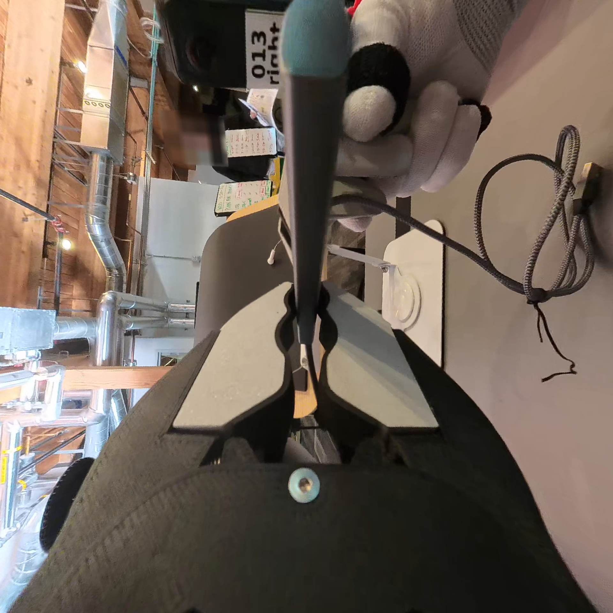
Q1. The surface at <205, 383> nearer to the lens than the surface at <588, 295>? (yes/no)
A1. yes

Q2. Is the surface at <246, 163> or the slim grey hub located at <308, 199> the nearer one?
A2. the slim grey hub located at <308, 199>

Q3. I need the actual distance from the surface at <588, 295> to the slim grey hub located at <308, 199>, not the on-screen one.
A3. 24.6cm

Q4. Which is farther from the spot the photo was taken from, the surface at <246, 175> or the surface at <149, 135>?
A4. the surface at <149, 135>

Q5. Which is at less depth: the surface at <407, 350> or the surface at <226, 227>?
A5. the surface at <407, 350>

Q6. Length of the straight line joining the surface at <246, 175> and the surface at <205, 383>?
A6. 201.7cm

